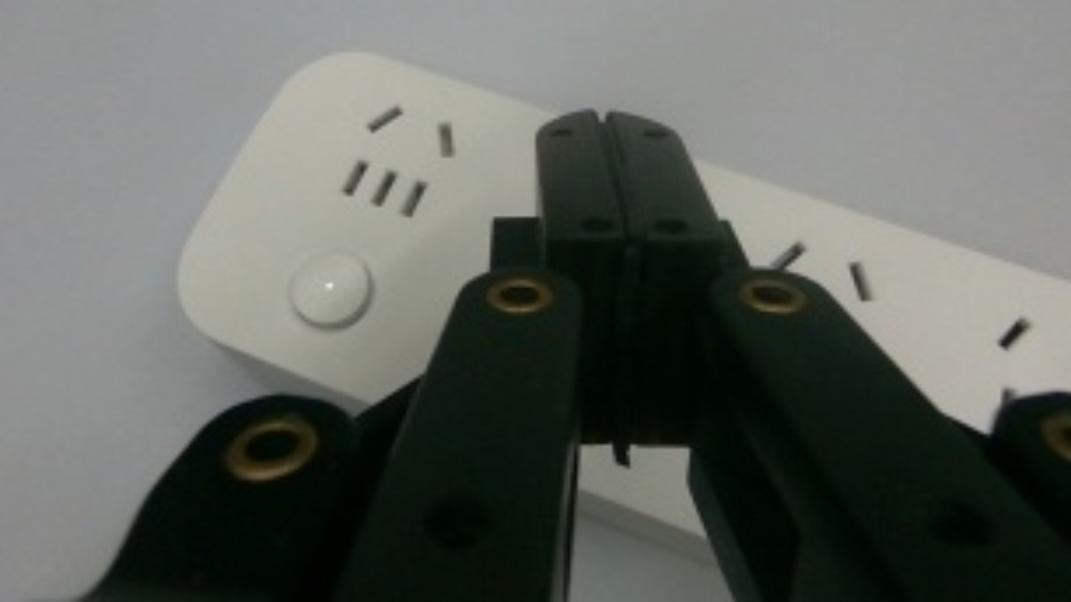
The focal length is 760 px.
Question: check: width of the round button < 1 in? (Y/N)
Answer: Y

